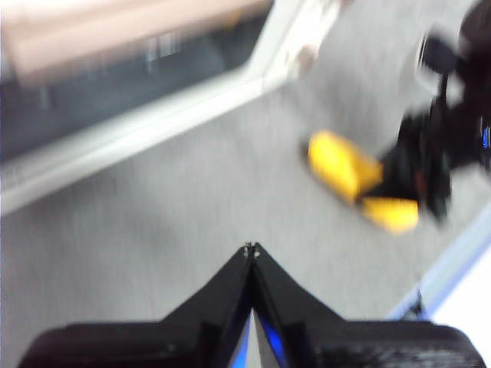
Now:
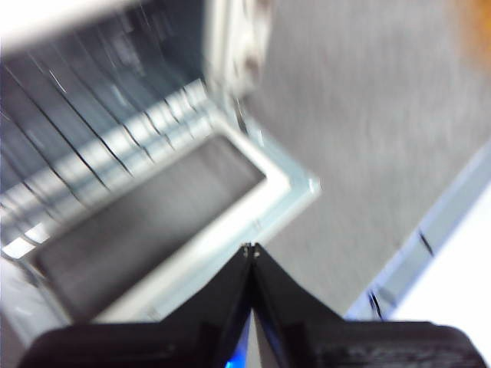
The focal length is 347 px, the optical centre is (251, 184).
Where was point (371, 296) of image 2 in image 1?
hidden
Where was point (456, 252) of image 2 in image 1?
[472, 292]
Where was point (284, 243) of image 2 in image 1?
[307, 262]
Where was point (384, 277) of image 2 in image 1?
[403, 311]
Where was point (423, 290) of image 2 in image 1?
hidden
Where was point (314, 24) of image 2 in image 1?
[359, 20]
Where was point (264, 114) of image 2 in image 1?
[299, 112]
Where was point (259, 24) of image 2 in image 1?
[331, 14]
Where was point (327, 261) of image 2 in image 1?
[349, 286]
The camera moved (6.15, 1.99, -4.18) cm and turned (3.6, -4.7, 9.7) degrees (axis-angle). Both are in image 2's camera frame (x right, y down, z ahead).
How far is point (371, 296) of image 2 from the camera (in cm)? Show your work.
In image 1: hidden, so can't triangulate
Depth: about 36.6 cm
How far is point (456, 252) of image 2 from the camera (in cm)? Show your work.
In image 1: (472, 292)
Lens distortion: small
Without the rotation = (472, 292) rotated by (-3.6, 4.7, -9.7) degrees = (538, 279)
Parallax in x = 538 - 456 = 82 px
Pixels from centre = 538 - 251 = 287 px
Depth = (focal length * move right - pixels from centre * move ahead) / parallax = (347 * 6.15 - 287 * (-4.18)) / 82 = (2134.05 - (-1199.66)) / 82 = 3333.71 / 82 = 40.7 cm
